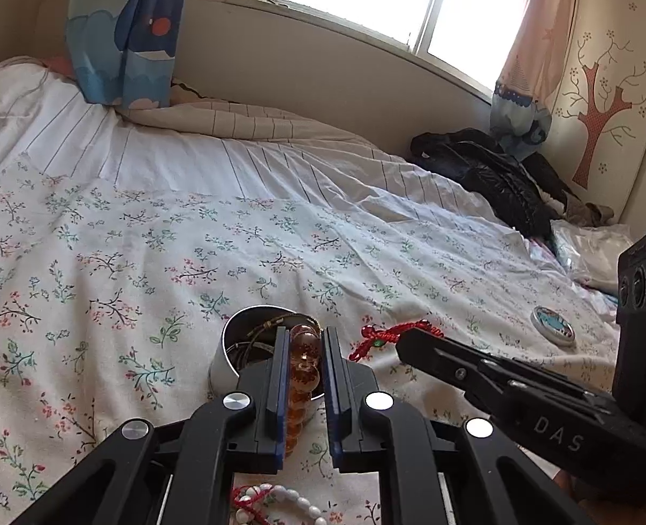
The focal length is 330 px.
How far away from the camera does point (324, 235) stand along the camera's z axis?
52.1 centimetres

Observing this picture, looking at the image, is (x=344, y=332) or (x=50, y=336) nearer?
(x=50, y=336)

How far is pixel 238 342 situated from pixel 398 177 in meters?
0.726

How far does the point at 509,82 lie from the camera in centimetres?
110.8

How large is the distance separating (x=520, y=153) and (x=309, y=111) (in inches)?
40.28

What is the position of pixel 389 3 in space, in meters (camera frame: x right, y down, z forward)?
(0.301, -1.076, 1.048)

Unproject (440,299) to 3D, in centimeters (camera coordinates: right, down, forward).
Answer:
(16.7, 5.3, 44.5)

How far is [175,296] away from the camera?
11.78 inches

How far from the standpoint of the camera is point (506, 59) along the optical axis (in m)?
1.077

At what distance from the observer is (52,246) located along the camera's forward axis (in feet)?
0.899

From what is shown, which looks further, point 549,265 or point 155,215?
point 549,265

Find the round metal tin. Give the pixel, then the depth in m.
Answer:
[223,356], 0.222 m

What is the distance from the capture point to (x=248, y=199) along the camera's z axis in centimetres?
56.8

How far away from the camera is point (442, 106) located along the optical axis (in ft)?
3.989

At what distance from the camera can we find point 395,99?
3.744ft

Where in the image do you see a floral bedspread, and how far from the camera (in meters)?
(90, 249), 0.326 meters

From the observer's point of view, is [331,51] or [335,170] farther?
[331,51]

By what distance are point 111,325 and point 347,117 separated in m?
1.086

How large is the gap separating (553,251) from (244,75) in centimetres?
115.1
